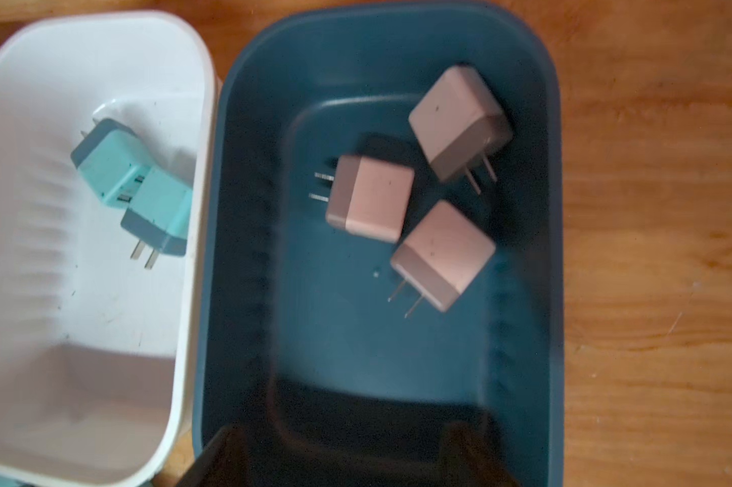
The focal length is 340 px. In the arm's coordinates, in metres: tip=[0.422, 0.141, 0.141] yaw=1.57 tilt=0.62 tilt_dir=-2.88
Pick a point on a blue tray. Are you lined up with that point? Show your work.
Blue tray: pixel (345, 383)
Spot straight below the gripper: (380, 362)
Offset right in the picture ≈ -0.023 m
Offset up in the picture ≈ -0.013 m
Picture right, in the arm's axes = (cos(yaw), sin(yaw)) = (cos(1.57), sin(1.57)) = (0.001, 1.000)
Picture up, in the arm's axes = (-sin(yaw), cos(yaw)) = (-1.000, 0.001)
Move = offset right · picture right + offset up · picture up = -0.023 · (0.001, 1.000) + (-0.013) · (-1.000, 0.001) = (0.013, -0.023) m
New position = tip + move = (0.422, 0.141) + (0.013, -0.023) = (0.435, 0.118) m
Length of the move = √(0.013² + (-0.023)²) = 0.026 m
Lined up (within 0.02 m)? 0.026 ≥ 0.02, so no
